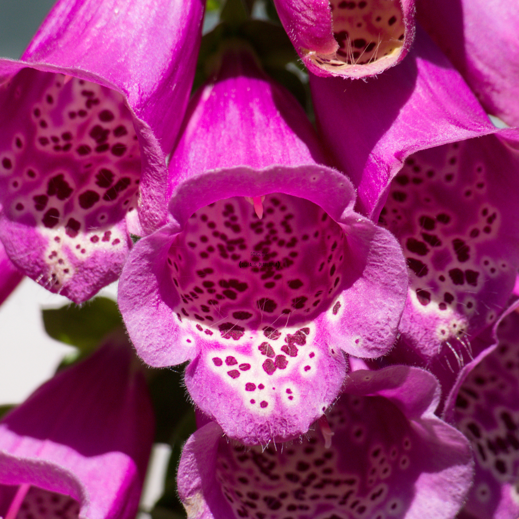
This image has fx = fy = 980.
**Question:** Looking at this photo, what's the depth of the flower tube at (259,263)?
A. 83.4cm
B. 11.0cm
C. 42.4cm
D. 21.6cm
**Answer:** B. 11.0cm

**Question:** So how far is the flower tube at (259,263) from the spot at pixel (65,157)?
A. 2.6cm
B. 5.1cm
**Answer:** A. 2.6cm

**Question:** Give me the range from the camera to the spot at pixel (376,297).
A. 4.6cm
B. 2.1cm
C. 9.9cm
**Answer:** C. 9.9cm

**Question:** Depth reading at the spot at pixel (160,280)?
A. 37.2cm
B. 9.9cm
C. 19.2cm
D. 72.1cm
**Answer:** B. 9.9cm

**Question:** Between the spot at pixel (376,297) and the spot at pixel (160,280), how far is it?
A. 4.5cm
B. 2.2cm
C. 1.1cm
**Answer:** B. 2.2cm

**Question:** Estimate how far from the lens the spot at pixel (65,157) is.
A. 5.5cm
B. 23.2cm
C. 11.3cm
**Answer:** C. 11.3cm

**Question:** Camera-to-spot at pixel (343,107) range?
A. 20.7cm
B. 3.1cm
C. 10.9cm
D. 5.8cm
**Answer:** C. 10.9cm

